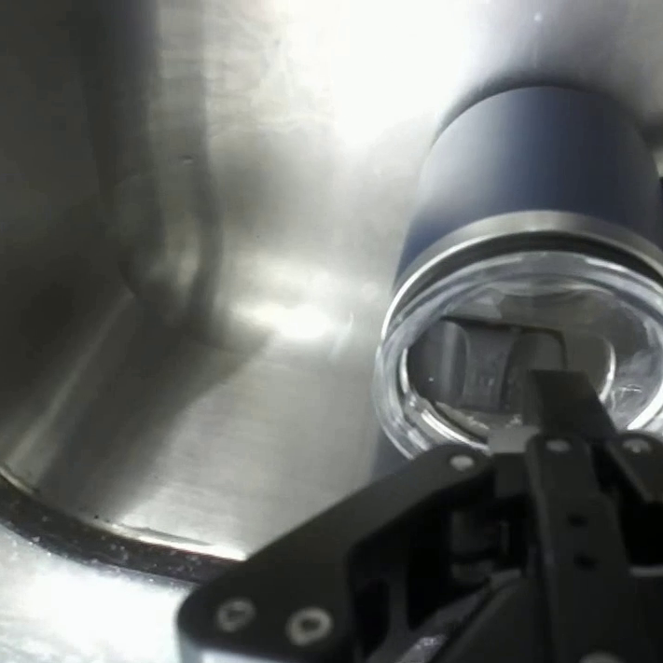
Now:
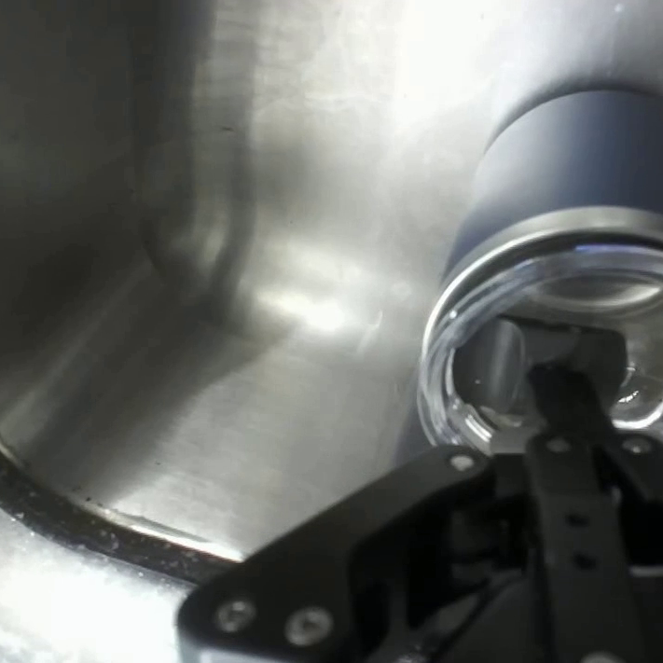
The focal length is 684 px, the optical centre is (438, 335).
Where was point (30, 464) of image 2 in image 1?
[39, 491]
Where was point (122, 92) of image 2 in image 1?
[83, 139]
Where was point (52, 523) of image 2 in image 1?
[66, 543]
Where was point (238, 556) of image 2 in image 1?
[240, 555]
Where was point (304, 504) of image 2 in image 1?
[295, 501]
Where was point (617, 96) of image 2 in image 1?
[546, 92]
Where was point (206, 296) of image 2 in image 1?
[186, 316]
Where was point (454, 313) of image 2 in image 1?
[401, 317]
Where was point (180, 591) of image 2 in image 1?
[186, 592]
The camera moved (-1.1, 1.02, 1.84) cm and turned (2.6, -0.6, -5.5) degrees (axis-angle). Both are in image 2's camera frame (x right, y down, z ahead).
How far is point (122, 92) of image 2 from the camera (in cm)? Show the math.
In image 1: (83, 139)
Lens distortion: small
With the camera's turn undone = (83, 139) rotated by (-2.6, 0.6, 5.5) degrees = (115, 141)
Disparity in y = 141 - 92 = 49 px
Pixels from centre = 141 - 335 = -194 px
Depth = (focal length * move down - pixels from centre * move ahead) / disparity = (684 * 1.02 - (-194) * 1.84) / 49 = (697.68 - (-356.96)) / 49 = 1054.64 / 49 = 21.5 cm
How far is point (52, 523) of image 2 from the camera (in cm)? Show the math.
In image 1: (66, 543)
Lens distortion: small
With the camera's turn undone = (66, 543) rotated by (-2.6, 0.6, 5.5) degrees = (50, 539)
Disparity in y = 539 - 523 = 16 px
Pixels from centre = 539 - 335 = 204 px
Depth = (focal length * move down - pixels from centre * move ahead) / disparity = (684 * 1.02 - 204 * 1.84) / 16 = (697.68 - 375.36) / 16 = 322.32 / 16 = 20.1 cm
